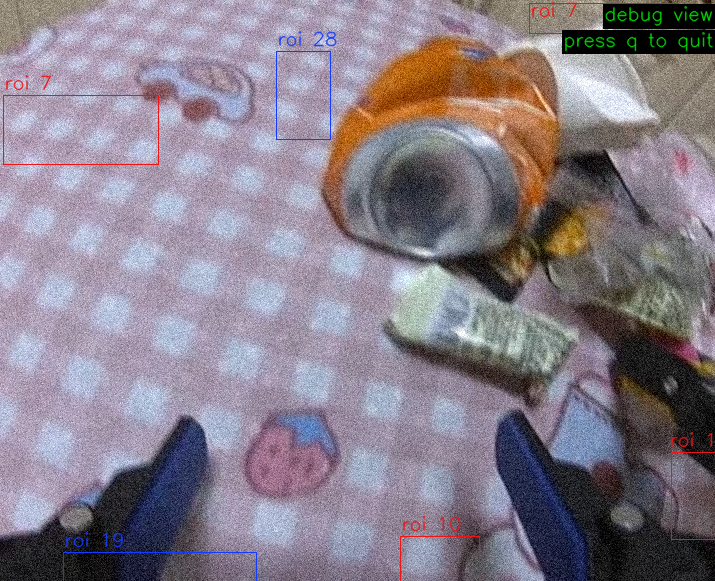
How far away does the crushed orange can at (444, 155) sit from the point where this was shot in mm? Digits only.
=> 157
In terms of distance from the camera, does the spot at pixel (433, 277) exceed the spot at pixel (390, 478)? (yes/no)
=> Yes.
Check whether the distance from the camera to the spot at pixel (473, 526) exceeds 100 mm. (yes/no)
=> Yes.
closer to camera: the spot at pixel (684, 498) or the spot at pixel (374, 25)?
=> spot at pixel (684, 498)
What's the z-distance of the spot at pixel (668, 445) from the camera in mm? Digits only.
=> 173
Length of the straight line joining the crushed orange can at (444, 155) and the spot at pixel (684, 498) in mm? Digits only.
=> 186
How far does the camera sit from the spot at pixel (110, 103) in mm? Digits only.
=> 188
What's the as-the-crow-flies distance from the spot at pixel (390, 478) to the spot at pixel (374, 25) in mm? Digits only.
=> 265
